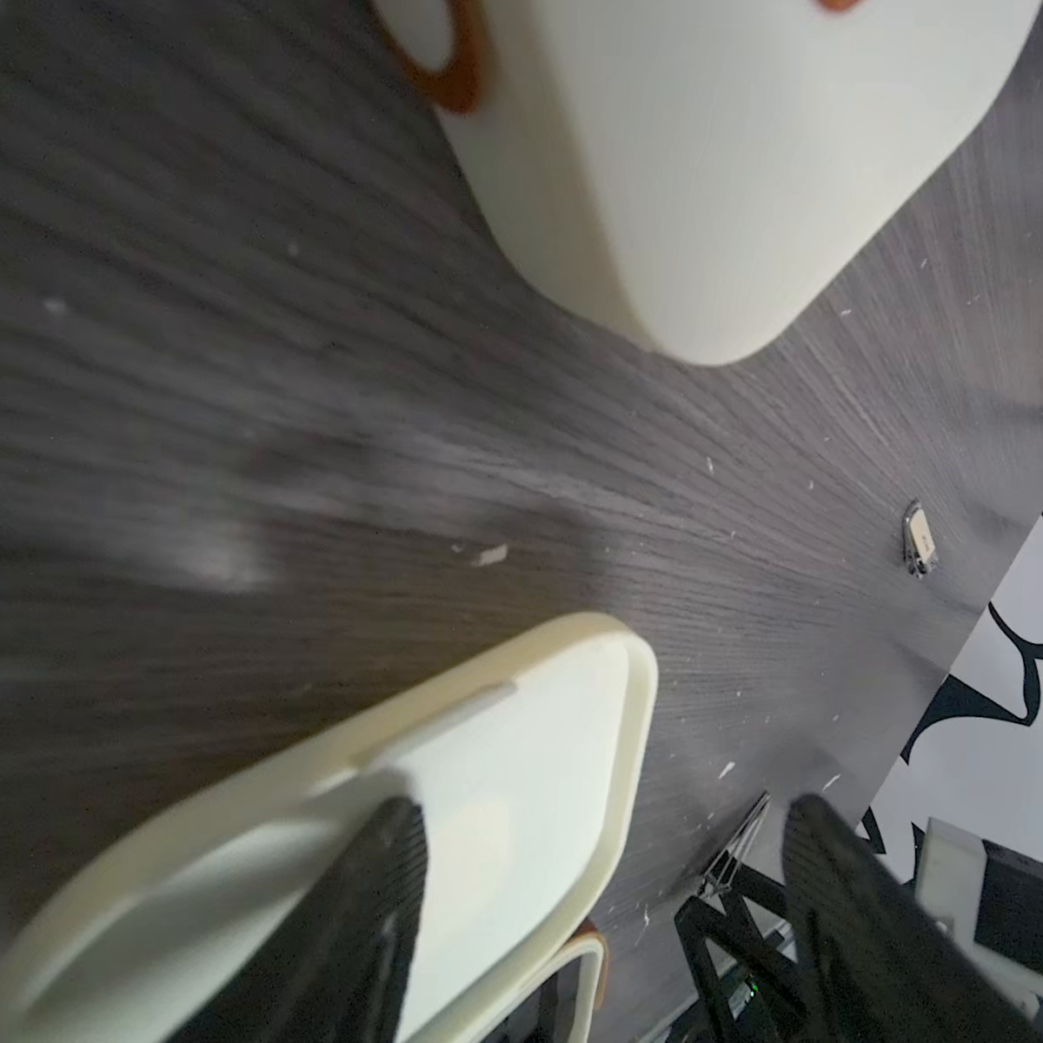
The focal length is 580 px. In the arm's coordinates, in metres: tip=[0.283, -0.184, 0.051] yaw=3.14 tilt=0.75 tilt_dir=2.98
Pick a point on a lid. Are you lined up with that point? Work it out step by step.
Lid: pixel (511, 721)
Spot straight below the gripper: (512, 742)
Gap right in the image ~ 0.000 m
Gap up in the image ~ 0.005 m
Image right, in the arm's axes = (cos(yaw), sin(yaw)) = (cos(3.14), sin(3.14)) = (-1.000, 0.002)
Image up, in the arm's axes = (-sin(yaw), cos(yaw)) = (-0.002, -1.000)
Move = gap right * image right + gap up * image up = 0.000 * (-1.000, 0.002) + 0.005 * (-0.002, -1.000) = (0.000, -0.005) m
New position = tip + move = (0.283, -0.184) + (0.000, -0.005) = (0.283, -0.189) m
Distance to move = sqrt(0.000**2 + (-0.005)**2) = 0.005 m
Lined up (within 0.02 m)? 0.005 < 0.02, so yes
